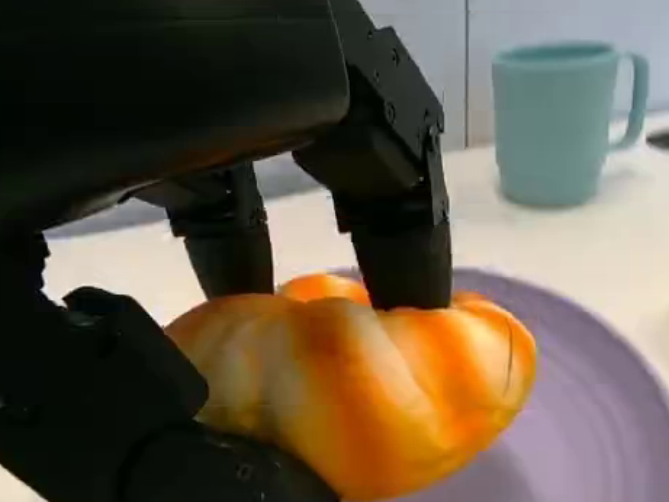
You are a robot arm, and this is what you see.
### please estimate depth for point 254,420
In millimeters, please.
121

### How much distance separates the camera from point 341,247 in millimeters?
364

### distance from camera to the plate at 582,499 in millimeters?
176

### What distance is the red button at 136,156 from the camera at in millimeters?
not found

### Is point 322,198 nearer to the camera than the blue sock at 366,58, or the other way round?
can't see any blue sock

### Point to a mug, then give the depth in millimeters.
560,121, 338 millimetres

